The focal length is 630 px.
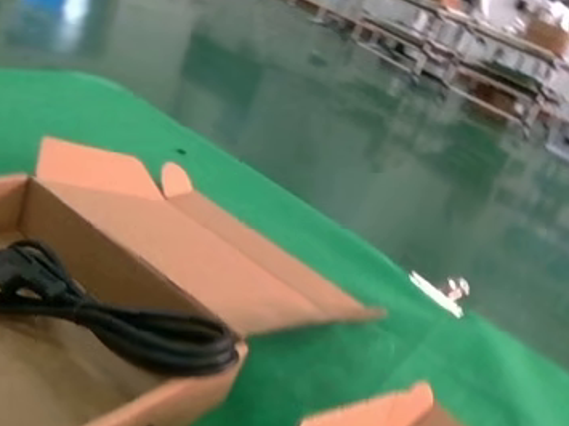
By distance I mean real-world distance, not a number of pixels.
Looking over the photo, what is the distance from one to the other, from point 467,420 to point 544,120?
15.973 feet

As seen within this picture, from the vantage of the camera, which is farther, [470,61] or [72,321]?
[470,61]

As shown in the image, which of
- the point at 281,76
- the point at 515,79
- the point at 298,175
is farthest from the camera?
the point at 515,79

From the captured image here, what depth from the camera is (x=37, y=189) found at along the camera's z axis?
0.531 m

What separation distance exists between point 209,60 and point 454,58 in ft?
7.550

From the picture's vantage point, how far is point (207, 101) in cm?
333.4

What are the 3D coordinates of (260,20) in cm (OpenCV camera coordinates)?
(-20.3, -168.4, 550.0)

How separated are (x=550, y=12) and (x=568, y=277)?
2996mm

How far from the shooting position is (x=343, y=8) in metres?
5.908

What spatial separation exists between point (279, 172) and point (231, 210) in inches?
83.20

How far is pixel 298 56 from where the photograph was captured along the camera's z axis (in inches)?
189.43

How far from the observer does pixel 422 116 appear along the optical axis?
4408 millimetres

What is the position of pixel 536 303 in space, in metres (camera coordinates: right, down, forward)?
(0.996, 0.359, 2.405)

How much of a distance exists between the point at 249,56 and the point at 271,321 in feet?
13.361

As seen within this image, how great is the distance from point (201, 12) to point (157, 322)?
16.278 feet

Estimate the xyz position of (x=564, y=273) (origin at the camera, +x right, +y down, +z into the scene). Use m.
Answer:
(1.277, 0.274, 2.751)

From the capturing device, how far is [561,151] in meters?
4.690

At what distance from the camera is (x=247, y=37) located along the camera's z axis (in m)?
4.816

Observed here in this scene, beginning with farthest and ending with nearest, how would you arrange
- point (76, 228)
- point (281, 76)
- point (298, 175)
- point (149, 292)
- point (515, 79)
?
point (515, 79) → point (281, 76) → point (298, 175) → point (76, 228) → point (149, 292)

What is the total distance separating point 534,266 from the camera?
2714 mm

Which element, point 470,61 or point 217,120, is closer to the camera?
point 217,120

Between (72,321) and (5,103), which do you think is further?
(5,103)

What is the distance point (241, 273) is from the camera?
594mm
